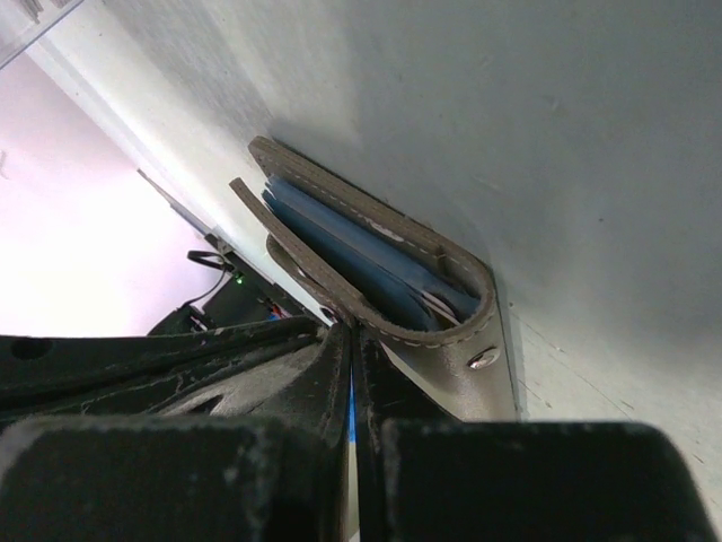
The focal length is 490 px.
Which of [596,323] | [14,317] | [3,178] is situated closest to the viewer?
[596,323]

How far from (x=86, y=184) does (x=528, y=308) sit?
2.376ft

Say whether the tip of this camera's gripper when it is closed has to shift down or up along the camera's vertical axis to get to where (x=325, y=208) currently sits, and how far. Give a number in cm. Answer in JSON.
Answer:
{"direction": "up", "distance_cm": 3.1}

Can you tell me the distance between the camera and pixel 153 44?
0.422ft

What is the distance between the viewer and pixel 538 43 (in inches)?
1.60

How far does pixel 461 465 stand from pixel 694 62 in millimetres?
31

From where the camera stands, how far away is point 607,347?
75 mm

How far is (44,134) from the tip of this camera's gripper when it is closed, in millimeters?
634

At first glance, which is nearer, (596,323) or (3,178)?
(596,323)

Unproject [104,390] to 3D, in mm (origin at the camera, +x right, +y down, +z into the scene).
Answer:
(-69, 32, 128)

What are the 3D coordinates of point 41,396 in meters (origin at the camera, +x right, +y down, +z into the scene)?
(-0.082, 0.032, 0.121)

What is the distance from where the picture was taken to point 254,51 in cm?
8.3

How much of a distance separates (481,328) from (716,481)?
0.05 metres

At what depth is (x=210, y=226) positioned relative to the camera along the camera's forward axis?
57.3cm

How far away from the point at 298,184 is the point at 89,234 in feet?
2.31

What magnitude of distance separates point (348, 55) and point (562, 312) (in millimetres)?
50

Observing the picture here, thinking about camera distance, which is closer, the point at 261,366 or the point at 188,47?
the point at 188,47

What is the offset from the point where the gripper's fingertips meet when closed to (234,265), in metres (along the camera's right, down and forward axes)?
(-0.142, -0.023, 0.401)

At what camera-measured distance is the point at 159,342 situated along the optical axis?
0.14 metres

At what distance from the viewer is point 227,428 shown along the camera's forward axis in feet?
0.11

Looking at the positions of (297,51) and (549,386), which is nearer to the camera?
(297,51)

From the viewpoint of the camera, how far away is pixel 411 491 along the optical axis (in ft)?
0.11

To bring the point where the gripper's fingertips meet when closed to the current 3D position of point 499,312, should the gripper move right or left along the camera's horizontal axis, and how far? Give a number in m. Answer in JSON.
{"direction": "right", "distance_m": 0.028}

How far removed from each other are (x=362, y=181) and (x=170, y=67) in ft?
0.25

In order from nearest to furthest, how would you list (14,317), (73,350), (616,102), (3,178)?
(616,102) → (73,350) → (3,178) → (14,317)

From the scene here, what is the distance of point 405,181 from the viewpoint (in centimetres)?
8.0

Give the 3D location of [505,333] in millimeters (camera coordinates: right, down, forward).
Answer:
(31, 13, 103)
